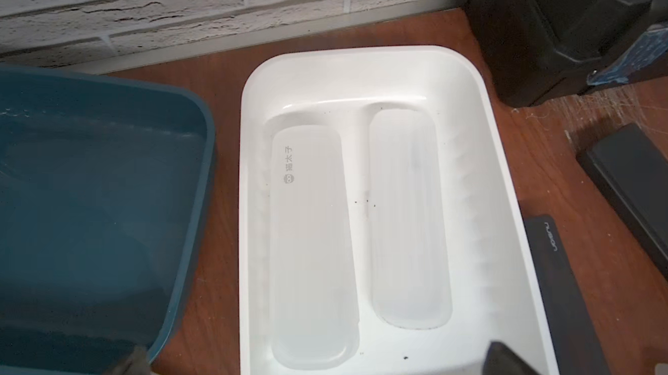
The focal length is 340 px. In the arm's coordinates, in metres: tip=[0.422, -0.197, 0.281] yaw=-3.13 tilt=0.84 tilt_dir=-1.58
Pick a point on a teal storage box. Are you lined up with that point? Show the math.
Teal storage box: at (26, 192)
Where the gripper would land if it went straight down: (315, 318)
Gap right in the image ≈ -0.324 m
Gap up in the image ≈ 0.121 m
Image right, in the arm's axes = (cos(yaw), sin(yaw)) = (cos(-3.13), sin(-3.13)) = (-1.000, -0.012)
Image up, in the arm's axes = (-sin(yaw), cos(yaw)) = (0.012, -1.000)
Move = gap right × image right + gap up × image up = -0.324 × (-1.000, -0.012) + 0.121 × (0.012, -1.000) = (0.325, -0.117) m
Goal = tip + move = (0.422, -0.197) + (0.325, -0.117) = (0.747, -0.314) m
Distance to move = √(0.325² + (-0.117)²) = 0.345 m
Lined up (within 0.02 m)? 0.345 ≥ 0.02, so no
